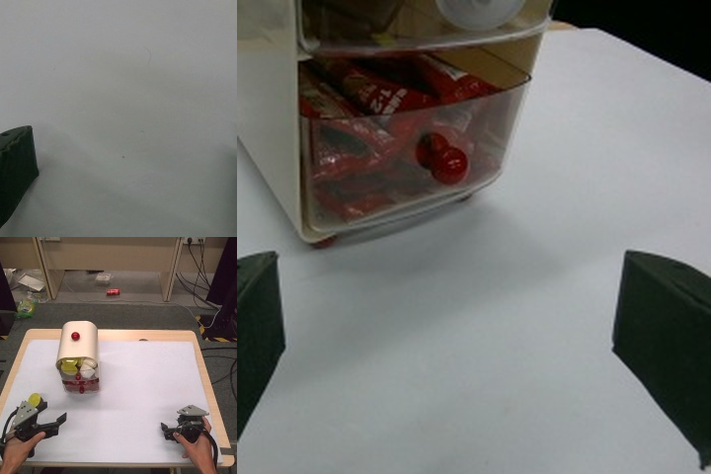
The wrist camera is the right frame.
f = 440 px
(1) What's the depth of the red knob at x=442, y=158 in this frame? Round it.
Solution: approximately 0.19 meters
